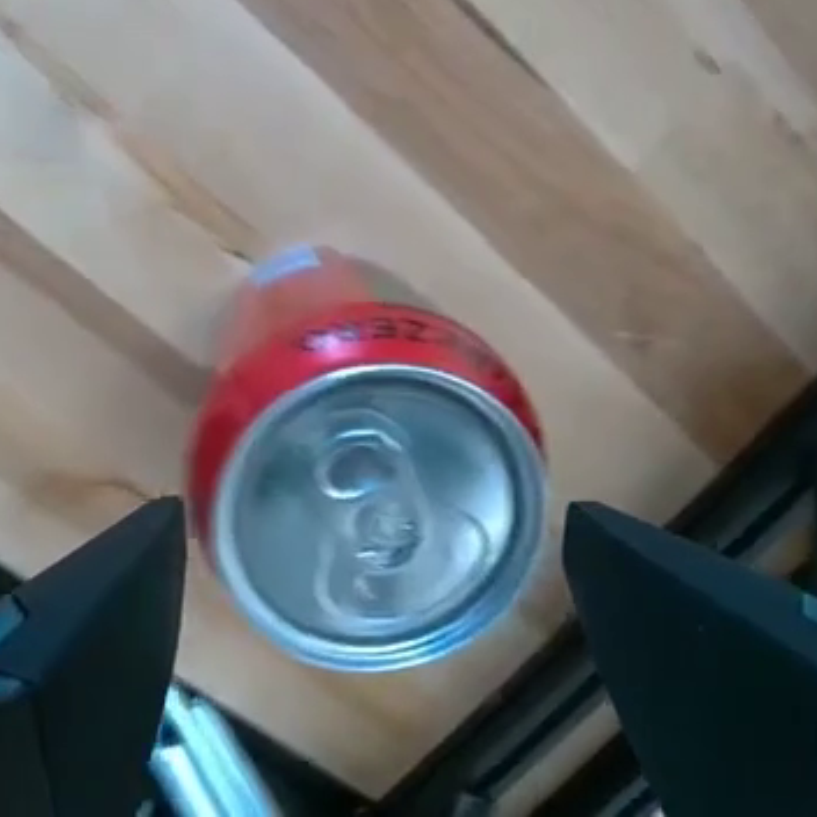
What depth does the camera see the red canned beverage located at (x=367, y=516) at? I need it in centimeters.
Around 12.1 cm
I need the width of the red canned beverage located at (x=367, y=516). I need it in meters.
Around 0.060 m
